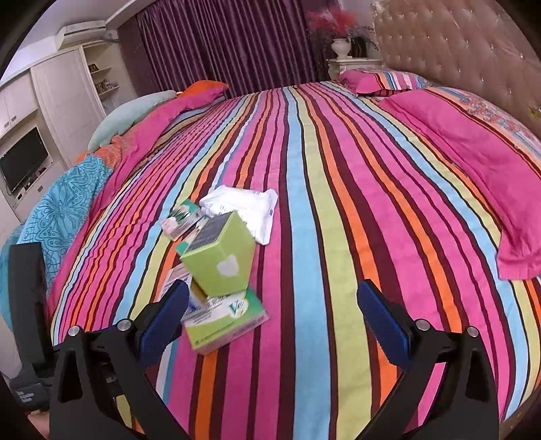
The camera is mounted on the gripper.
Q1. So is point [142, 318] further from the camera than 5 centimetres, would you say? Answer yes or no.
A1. Yes

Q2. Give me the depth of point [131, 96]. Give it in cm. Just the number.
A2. 208.5

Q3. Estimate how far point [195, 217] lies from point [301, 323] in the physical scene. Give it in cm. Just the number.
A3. 24.0

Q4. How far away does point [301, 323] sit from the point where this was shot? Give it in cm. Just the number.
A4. 18.9

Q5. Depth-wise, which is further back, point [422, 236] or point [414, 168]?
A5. point [414, 168]

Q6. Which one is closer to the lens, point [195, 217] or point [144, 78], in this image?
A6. point [195, 217]

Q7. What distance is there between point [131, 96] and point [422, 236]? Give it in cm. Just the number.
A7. 352.1

